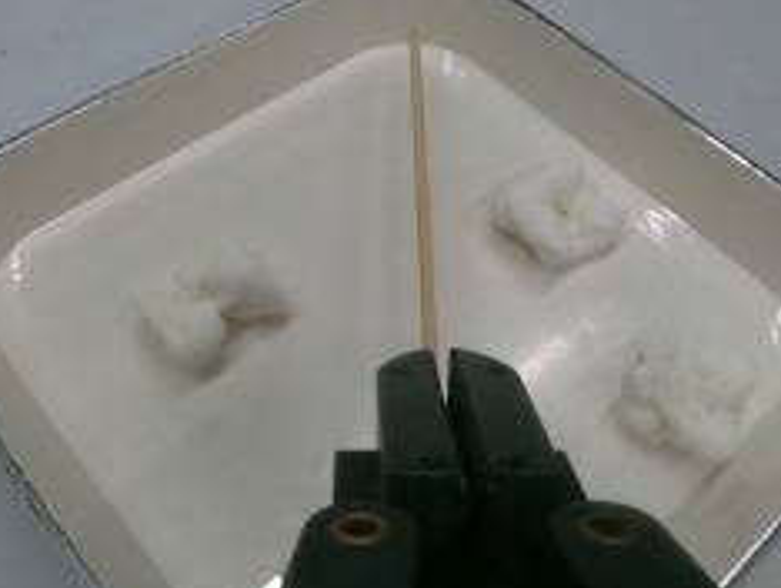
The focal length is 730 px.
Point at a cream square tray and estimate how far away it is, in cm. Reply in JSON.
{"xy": [245, 145], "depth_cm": 17.1}
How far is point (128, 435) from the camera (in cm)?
13.5
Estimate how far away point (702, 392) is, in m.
0.132
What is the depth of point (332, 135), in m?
0.174
